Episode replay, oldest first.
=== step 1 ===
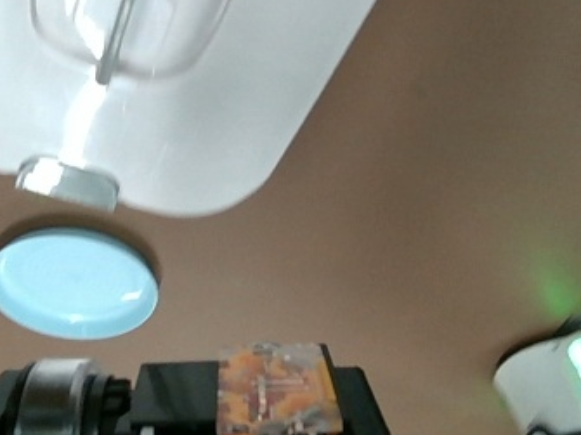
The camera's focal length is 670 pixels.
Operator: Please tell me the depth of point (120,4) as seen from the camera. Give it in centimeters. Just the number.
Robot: 33.1
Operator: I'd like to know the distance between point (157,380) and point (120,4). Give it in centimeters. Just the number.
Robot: 25.0
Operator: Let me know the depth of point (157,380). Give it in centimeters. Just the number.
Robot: 13.4
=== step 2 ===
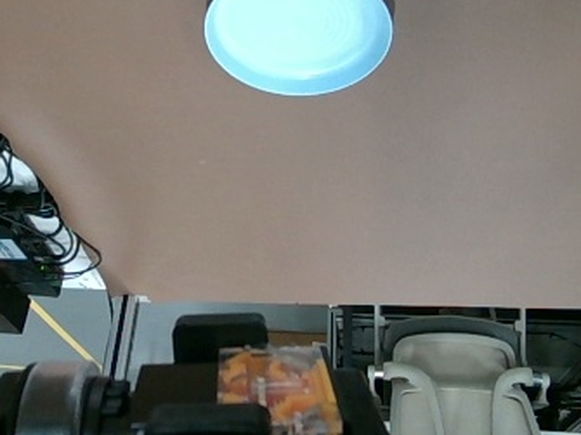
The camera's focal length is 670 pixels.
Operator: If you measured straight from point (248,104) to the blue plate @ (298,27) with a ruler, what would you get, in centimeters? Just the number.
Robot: 14.9
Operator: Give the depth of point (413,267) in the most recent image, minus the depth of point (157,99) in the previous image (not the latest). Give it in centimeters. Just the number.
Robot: 80.2
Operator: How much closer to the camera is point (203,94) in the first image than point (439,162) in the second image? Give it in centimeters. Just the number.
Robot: 51.1
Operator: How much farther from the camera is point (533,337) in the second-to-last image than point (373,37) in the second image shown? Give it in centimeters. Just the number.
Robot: 20.6
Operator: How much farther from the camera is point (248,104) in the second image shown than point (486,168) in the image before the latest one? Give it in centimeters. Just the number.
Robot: 14.3
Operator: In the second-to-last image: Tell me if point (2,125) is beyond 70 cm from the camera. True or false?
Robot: False.
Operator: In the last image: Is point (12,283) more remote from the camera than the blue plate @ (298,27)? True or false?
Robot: True.
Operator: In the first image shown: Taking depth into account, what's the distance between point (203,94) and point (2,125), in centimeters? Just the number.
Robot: 12.4
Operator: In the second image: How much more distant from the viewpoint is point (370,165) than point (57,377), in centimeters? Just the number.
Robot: 77.4
